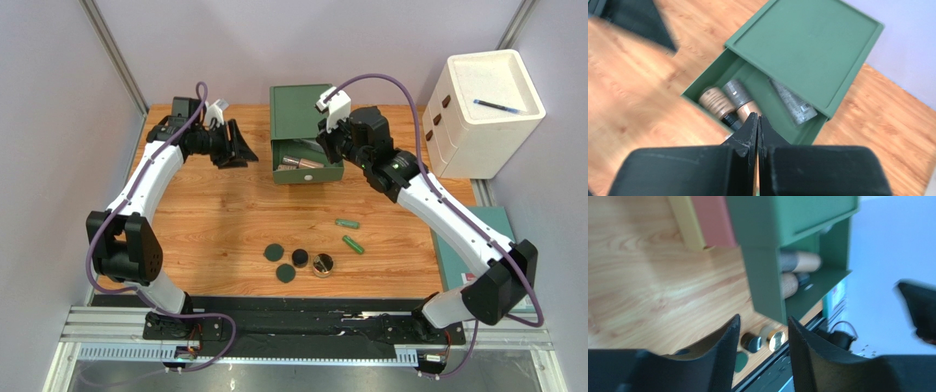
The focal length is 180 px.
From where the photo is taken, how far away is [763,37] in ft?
0.886

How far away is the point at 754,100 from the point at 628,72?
0.381 meters

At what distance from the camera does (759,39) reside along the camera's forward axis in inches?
10.56

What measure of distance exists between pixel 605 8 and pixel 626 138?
0.340 meters

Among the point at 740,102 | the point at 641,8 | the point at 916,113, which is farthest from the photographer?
the point at 916,113

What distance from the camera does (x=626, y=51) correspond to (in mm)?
484

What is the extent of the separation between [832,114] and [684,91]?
0.670 ft

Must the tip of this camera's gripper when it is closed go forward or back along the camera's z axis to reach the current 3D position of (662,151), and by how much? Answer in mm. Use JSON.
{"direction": "back", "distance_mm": 116}

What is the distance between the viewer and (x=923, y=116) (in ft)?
1.600

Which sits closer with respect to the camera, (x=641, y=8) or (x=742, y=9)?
(x=641, y=8)

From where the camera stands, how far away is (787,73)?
25.2cm

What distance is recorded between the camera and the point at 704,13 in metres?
0.551

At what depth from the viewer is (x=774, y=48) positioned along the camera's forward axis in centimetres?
26.5

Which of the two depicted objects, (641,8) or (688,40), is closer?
(641,8)

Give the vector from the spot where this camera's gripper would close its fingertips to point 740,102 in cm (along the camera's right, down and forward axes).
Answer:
(-2.9, -1.0, 12.4)

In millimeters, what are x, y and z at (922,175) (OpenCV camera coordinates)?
(404, 193, 432)

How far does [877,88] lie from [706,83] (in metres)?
0.484

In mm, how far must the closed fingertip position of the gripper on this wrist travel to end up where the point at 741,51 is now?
140

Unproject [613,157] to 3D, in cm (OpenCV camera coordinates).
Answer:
(-32.9, 13.6, 39.0)

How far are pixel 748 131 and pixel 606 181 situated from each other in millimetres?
452

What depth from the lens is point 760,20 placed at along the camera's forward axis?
28.0 cm

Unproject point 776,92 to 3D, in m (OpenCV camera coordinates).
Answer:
(0.030, -0.009, 0.309)

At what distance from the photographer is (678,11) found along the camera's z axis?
1.790 feet

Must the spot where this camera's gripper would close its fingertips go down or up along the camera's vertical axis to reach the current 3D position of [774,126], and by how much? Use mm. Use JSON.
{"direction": "down", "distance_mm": 32}

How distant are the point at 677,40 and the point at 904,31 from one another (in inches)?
23.22

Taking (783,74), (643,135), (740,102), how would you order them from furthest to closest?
(643,135) → (740,102) → (783,74)

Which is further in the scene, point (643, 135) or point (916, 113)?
point (916, 113)
